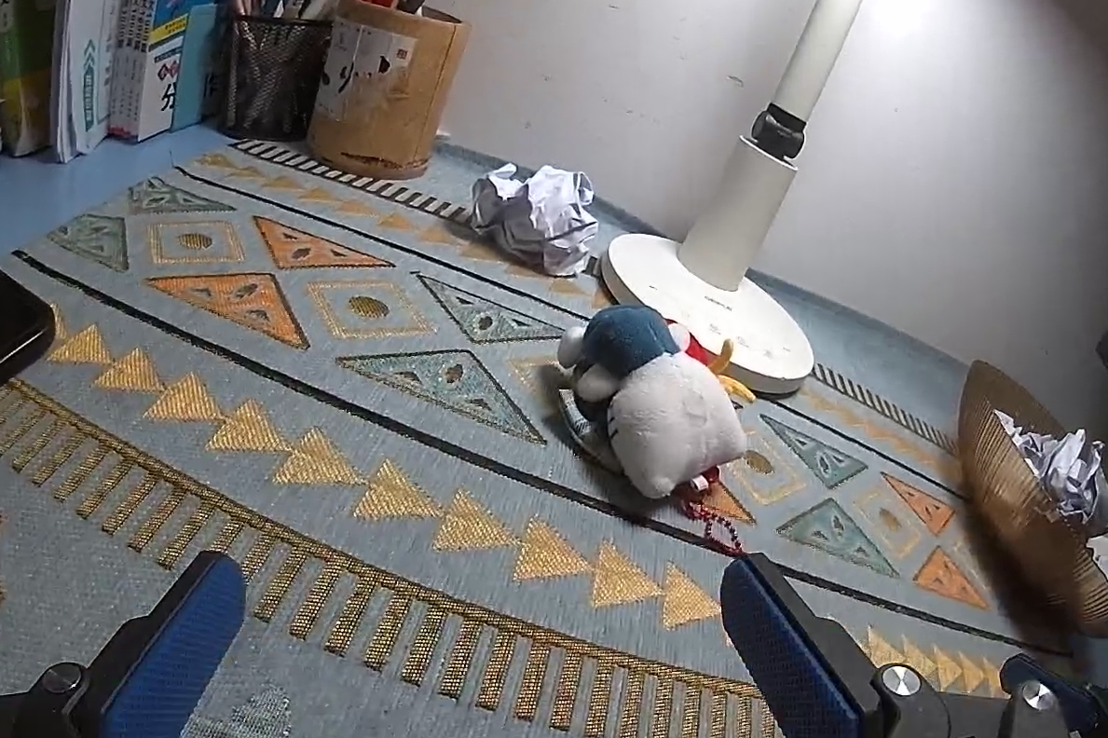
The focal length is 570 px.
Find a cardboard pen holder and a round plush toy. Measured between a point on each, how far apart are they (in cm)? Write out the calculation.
Cardboard pen holder: pixel (389, 69), depth ≈ 32.3 cm
Round plush toy: pixel (673, 427), depth ≈ 19.6 cm
Difference in the image plane ≈ 25.3 cm
Depth difference = 32.3 − 19.6 = 12.7 cm
Straight-line distance = √(difference in the image plane² + depth difference²) = √(25.3² + 12.7²) = 28.3 cm
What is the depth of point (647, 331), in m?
0.215
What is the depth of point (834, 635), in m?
0.075
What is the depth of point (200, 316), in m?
0.216
